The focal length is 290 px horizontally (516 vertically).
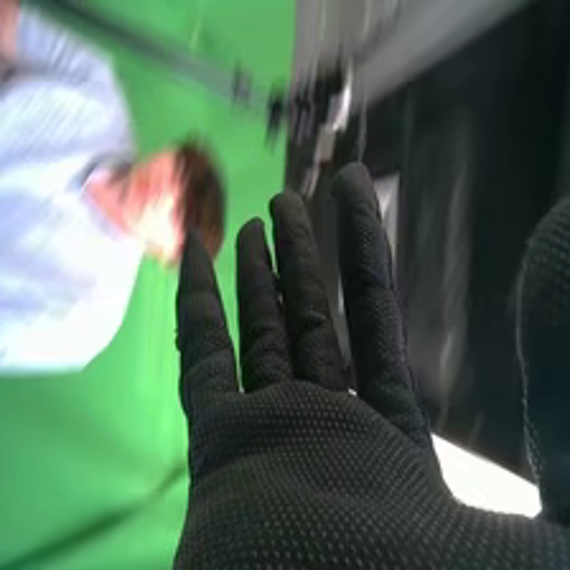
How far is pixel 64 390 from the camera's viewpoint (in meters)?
1.049

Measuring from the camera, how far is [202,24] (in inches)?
49.86

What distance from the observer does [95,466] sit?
3.558 ft

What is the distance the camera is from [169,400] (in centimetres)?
120.1

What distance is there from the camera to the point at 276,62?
148.2 centimetres

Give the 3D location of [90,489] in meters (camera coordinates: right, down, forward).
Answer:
(-0.746, 0.440, 1.076)

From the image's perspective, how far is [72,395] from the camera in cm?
105.9

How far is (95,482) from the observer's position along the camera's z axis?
1083mm

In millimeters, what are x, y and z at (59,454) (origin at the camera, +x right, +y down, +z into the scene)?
(-836, 354, 1044)

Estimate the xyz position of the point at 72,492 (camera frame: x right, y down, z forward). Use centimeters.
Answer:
(-79.8, 43.7, 105.6)

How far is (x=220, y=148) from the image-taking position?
1347 mm

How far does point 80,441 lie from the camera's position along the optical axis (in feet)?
3.503
